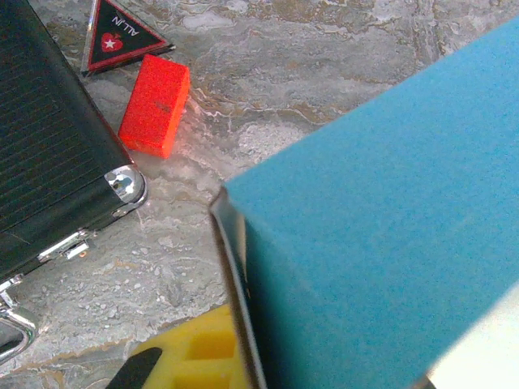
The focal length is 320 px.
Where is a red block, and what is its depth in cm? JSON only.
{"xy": [159, 95], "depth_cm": 20.8}
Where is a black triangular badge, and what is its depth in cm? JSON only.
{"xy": [119, 38], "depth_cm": 23.0}
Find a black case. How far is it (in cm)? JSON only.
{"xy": [70, 180], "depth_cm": 15.8}
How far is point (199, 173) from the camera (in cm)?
23.6
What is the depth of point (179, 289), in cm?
22.2
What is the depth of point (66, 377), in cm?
20.1
